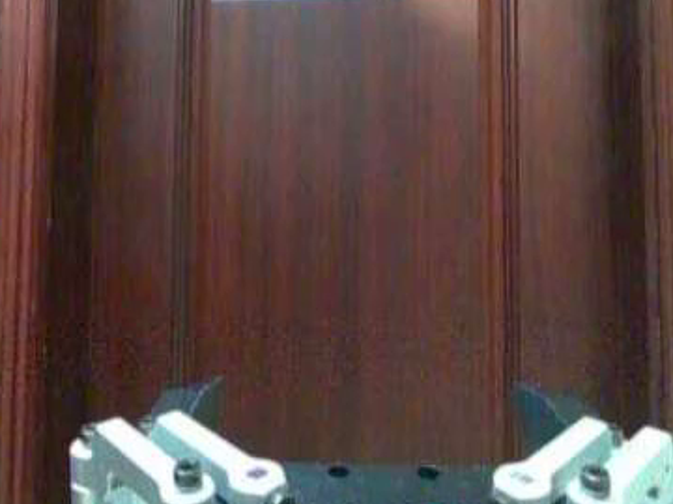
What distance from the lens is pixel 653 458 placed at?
0.143 meters

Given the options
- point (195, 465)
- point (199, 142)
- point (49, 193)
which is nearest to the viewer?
point (195, 465)

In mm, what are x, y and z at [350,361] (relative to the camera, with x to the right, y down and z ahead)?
(17, 102, 770)

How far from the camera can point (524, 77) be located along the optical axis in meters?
0.736

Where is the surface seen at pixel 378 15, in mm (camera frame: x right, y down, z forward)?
(54, -228, 767)

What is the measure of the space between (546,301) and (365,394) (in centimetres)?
23.6

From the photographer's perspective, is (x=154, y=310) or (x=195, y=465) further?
(x=154, y=310)

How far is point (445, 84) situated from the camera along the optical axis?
0.753m

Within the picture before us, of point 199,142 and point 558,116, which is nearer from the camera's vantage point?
point 558,116

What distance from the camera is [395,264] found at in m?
0.761

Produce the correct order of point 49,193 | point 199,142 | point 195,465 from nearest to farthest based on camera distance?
point 195,465, point 49,193, point 199,142

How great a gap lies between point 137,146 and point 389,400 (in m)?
0.414

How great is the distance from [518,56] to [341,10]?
8.98 inches

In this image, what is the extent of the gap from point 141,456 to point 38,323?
635mm

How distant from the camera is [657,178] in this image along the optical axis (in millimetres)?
617

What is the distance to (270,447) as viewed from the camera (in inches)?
30.79

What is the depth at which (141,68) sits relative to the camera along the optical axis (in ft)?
2.653

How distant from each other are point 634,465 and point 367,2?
687 millimetres

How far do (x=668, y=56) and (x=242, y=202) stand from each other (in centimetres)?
50.6

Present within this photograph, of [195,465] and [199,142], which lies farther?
[199,142]

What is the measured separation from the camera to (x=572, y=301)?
0.725 metres

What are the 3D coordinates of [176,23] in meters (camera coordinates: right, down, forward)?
(-0.215, -0.231, 0.804)

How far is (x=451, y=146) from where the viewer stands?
0.751 meters
